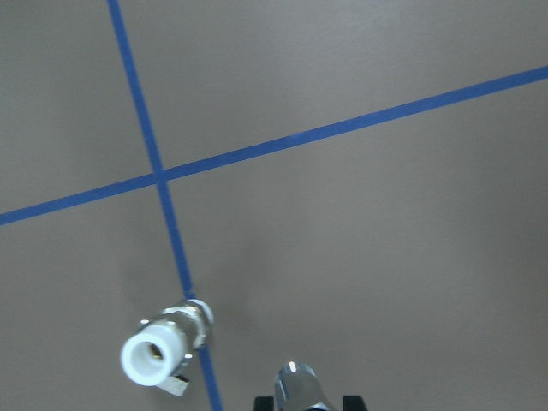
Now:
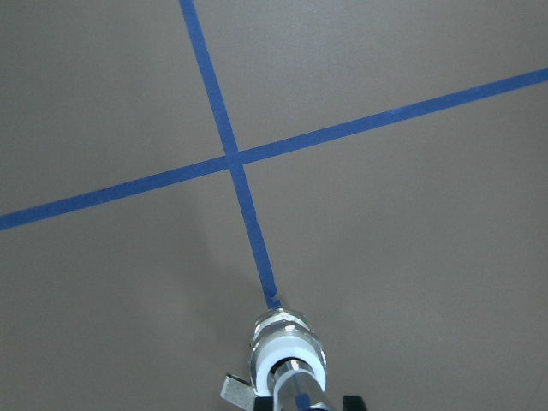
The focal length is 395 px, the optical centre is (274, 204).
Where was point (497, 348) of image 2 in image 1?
[381, 345]
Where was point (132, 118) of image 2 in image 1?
[81, 142]
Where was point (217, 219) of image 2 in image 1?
[146, 225]
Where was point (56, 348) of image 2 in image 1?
[28, 320]
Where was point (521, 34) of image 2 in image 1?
[423, 58]
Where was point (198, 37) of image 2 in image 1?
[132, 73]
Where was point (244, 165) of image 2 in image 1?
[168, 181]
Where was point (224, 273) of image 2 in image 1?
[151, 269]
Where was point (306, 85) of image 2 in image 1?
[221, 111]
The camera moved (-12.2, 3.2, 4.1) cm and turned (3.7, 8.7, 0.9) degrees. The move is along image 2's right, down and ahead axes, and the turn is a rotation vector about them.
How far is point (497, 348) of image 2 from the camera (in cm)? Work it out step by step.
In image 1: (381, 345)
Lens distortion: small
Without the rotation = (381, 345) rotated by (-3.7, -8.7, -0.9) degrees = (323, 369)
Disparity in x = 323 − 497 = -174 px
Pixels from centre = 323 − 274 = 49 px
Depth = (focal length × move right − pixels from centre × move ahead) / disparity = (395 × (-12.2) − 49 × 4.1) / (-174) = (-4819 − 200.9) / (-174) = -5019.9 / (-174) = 28.8 cm
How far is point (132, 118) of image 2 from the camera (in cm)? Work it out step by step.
In image 1: (81, 142)
Lens distortion: small
Without the rotation = (81, 142) rotated by (-3.7, -8.7, -0.9) degrees = (1, 167)
Disparity in x = 1 − 132 = -131 px
Pixels from centre = 1 − 274 = -273 px
Depth = (focal length × move right − pixels from centre × move ahead) / disparity = (395 × (-12.2) − (-273) × 4.1) / (-131) = (-4819 − (-1119.3)) / (-131) = -3699.7 / (-131) = 28.2 cm
